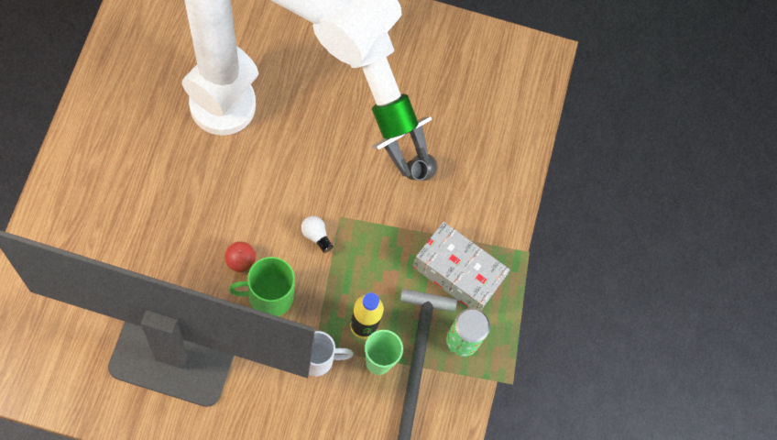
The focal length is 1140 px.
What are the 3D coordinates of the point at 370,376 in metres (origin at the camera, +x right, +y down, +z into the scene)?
(-0.035, 0.303, 2.202)

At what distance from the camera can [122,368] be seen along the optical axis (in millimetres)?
2151

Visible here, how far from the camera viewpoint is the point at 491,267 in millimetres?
2234

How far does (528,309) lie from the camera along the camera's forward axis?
319.2 centimetres

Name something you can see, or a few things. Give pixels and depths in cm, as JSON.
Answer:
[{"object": "hammer", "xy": [419, 351], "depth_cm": 220.2}, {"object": "cup", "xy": [382, 351], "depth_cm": 221.7}]

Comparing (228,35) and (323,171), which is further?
(323,171)

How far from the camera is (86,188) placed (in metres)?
2.278

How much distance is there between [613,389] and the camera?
313.6 cm

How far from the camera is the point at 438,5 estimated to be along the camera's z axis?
8.217 ft

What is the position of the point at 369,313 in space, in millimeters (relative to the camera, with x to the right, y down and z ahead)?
(-35, 173, 2096)

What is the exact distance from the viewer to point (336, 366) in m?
2.202

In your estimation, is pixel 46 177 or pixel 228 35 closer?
pixel 228 35

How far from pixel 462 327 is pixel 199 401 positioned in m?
0.515

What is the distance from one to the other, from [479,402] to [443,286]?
0.787ft

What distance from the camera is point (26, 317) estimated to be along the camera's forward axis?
7.141 feet

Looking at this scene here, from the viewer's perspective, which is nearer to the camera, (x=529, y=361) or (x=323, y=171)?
(x=323, y=171)

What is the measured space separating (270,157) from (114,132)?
321mm

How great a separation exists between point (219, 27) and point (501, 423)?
4.950 ft
